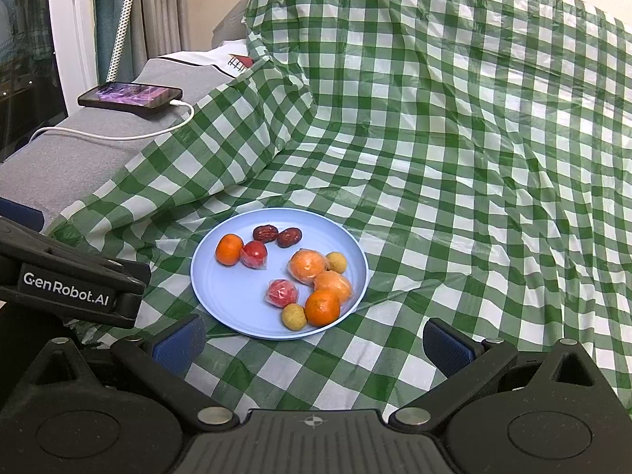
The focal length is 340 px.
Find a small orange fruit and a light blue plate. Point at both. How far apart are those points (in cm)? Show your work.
Small orange fruit: at (323, 302), depth ≈ 32.3 cm
Light blue plate: at (231, 294), depth ≈ 36.0 cm
Gap across the image ≈ 10.0 cm
Depth gap = 36.0 - 32.3 = 3.7 cm
Straight-line distance = √(gap across the image² + depth gap²) = √(10.0² + 3.7²) = 10.7 cm
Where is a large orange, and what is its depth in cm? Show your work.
Pixel: (329, 280)
Edge pixels: (317, 275), (351, 294)
Size in the image = √((351 - 317)² + (294 - 275)²) = 39 px
Real size ≈ 4.1 cm
Depth = focal length × real size / size in the image = 340 × 4.1 / 39 = 35.7 cm
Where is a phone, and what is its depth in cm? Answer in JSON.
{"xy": [137, 98], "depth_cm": 38.2}
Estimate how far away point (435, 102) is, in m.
0.58
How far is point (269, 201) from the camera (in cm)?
48.3
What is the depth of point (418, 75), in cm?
59.0
